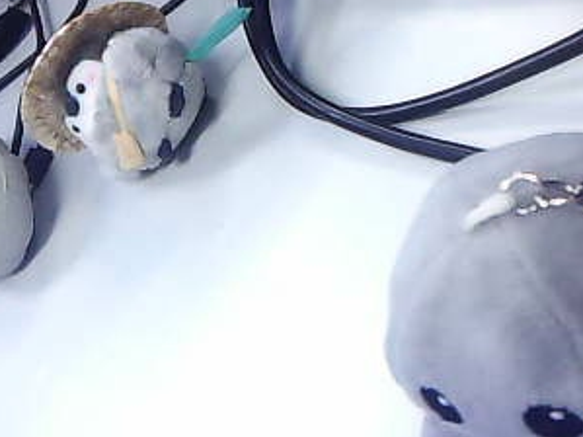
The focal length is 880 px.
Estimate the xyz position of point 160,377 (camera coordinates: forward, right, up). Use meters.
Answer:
(0.334, -0.049, -0.059)

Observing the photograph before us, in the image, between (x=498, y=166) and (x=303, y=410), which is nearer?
(x=498, y=166)

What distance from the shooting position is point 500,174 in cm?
15.0

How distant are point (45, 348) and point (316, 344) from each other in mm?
132

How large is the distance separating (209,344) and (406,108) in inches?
4.40

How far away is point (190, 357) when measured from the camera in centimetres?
33.0

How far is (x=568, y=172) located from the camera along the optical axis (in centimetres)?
14.3

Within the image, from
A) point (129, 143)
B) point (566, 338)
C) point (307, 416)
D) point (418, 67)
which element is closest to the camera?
point (566, 338)

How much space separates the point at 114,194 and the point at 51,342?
2.68 inches

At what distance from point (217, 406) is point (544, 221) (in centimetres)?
19.8

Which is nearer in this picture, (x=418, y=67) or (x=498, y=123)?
(x=498, y=123)

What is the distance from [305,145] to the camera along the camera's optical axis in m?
0.342

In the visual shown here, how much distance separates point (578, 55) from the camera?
279mm

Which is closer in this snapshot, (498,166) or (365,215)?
(498,166)

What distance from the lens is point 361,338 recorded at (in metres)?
0.294

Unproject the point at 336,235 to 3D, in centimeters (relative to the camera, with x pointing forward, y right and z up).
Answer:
(31.7, 1.6, -0.6)

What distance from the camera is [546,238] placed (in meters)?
0.139

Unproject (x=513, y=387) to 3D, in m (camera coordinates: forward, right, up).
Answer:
(0.145, 0.035, -0.027)

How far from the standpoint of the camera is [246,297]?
1.075 feet

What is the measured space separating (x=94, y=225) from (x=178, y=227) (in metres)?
0.050

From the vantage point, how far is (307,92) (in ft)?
1.090

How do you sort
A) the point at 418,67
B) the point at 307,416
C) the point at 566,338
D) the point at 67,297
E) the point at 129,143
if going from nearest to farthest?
the point at 566,338
the point at 307,416
the point at 418,67
the point at 129,143
the point at 67,297

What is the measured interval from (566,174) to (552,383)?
0.033 metres
